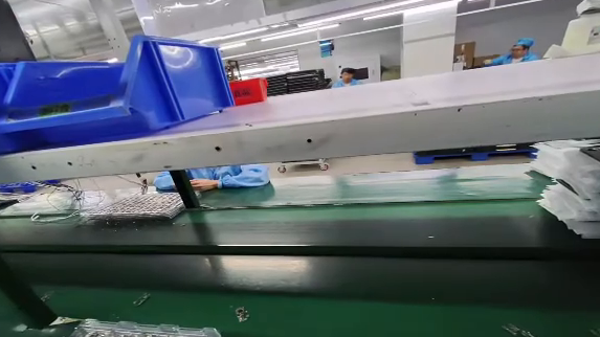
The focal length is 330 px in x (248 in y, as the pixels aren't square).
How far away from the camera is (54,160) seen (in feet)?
1.384

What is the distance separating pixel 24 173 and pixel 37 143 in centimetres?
7.3

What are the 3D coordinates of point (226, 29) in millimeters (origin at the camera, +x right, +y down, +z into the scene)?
(-197, -473, 972)

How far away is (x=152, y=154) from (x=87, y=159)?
0.098 m

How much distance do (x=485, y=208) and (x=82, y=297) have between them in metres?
1.138

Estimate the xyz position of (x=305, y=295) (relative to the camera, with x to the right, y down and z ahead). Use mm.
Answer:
(13, 344, 640)

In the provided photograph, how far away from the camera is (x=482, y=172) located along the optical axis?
4.647ft

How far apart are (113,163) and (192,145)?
0.121 meters

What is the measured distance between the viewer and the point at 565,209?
32.46 inches

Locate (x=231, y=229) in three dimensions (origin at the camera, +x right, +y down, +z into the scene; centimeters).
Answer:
(-22.8, 27.0, 107.3)

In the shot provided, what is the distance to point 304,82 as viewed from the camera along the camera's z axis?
323.4 cm

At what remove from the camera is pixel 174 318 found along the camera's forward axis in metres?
0.599

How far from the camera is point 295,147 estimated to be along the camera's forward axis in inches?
14.06

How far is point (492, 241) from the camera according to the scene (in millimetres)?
876

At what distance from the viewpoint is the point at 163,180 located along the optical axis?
1538mm

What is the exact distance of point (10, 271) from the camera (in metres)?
0.548
